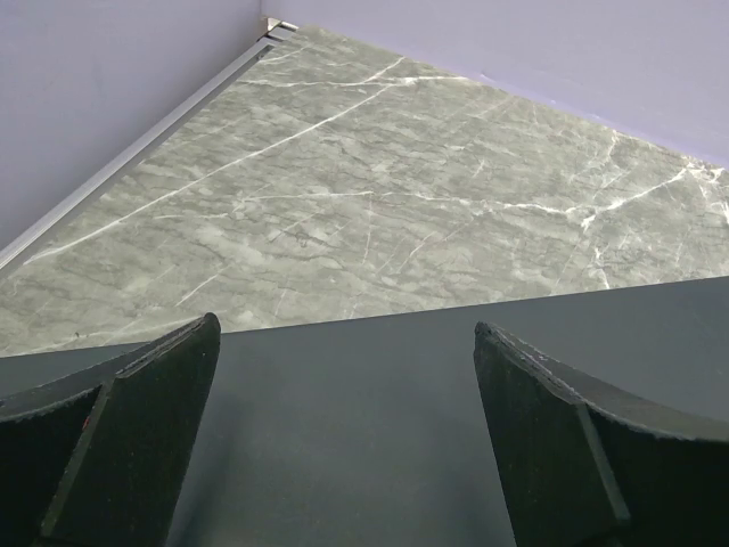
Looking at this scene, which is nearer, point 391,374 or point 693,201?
point 391,374

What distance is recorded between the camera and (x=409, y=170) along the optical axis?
0.356 metres

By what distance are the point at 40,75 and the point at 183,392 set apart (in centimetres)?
26.9

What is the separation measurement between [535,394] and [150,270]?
0.781ft

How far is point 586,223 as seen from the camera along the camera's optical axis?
348 millimetres

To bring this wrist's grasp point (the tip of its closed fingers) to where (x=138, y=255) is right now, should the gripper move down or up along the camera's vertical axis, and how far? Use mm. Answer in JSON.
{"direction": "up", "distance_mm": 30}

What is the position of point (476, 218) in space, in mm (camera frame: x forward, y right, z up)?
(333, 85, 43)

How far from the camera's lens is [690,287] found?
260 mm

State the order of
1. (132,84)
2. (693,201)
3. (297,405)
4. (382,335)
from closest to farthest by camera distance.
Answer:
(297,405) < (382,335) < (132,84) < (693,201)

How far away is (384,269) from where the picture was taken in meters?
0.292

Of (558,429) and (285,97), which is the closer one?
(558,429)

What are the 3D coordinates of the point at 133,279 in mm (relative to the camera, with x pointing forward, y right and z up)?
(261, -135, -2)

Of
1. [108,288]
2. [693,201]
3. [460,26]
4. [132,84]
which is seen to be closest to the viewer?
[108,288]

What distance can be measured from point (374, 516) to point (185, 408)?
0.087m

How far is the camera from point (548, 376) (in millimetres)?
95

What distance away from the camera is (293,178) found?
13.03 inches

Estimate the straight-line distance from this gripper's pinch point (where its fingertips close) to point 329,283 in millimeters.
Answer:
131

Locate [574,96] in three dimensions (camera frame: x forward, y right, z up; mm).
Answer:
(439, 210, 179)

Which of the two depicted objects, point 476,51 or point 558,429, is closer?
point 558,429

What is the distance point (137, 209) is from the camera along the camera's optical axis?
11.53 inches

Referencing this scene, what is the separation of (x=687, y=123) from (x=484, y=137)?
20.2 cm

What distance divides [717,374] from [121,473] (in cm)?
26.9

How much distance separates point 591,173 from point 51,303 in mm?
415

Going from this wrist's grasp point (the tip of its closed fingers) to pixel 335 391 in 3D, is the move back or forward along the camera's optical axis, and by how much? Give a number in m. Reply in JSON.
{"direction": "forward", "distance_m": 0.043}

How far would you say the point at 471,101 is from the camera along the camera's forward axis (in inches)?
16.92

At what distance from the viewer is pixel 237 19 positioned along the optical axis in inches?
17.61

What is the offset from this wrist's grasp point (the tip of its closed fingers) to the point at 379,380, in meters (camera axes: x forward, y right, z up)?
(0.048, 0.013, -0.028)
